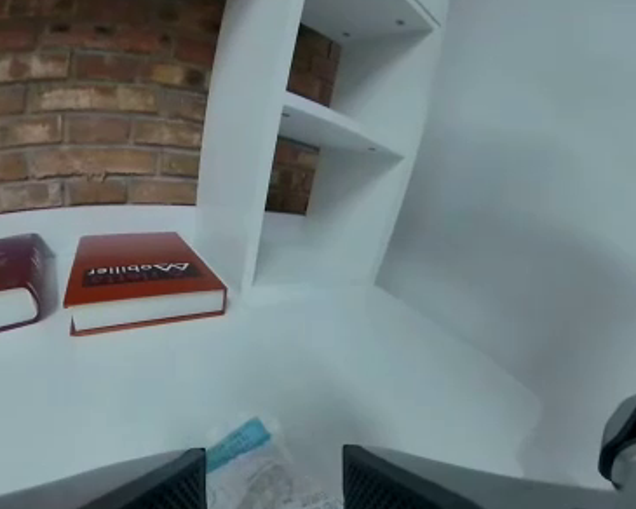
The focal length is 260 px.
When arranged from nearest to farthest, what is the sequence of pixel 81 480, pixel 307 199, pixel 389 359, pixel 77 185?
pixel 81 480 → pixel 389 359 → pixel 77 185 → pixel 307 199

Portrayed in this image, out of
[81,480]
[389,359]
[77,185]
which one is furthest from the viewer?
[77,185]

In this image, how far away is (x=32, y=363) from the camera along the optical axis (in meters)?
0.14

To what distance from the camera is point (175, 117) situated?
1.543ft

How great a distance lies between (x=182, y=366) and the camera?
0.639ft

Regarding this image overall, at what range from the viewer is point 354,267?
54.6 centimetres

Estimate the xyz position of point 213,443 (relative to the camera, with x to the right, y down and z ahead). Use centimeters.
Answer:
(-6.8, 12.4, 13.5)

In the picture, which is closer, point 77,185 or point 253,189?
point 253,189

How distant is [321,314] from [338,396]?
148 mm

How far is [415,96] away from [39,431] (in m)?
0.65

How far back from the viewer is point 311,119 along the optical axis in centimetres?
34.9

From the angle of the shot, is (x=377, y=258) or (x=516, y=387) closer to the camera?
(x=516, y=387)

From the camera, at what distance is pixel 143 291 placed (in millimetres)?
230

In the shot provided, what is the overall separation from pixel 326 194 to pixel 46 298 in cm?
54.6

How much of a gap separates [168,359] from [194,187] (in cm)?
44.0

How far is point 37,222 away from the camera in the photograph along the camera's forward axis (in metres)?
0.30

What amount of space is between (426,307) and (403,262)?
0.528ft

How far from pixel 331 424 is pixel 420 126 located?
0.50m

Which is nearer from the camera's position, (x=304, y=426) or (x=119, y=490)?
(x=119, y=490)

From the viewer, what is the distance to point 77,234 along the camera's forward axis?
34.6 centimetres

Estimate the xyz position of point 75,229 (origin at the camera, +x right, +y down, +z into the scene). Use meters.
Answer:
(-0.399, -0.067, 0.344)

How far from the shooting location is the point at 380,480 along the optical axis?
0.185 ft

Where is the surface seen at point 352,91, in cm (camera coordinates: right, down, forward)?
(7.9, -34.8, 55.1)
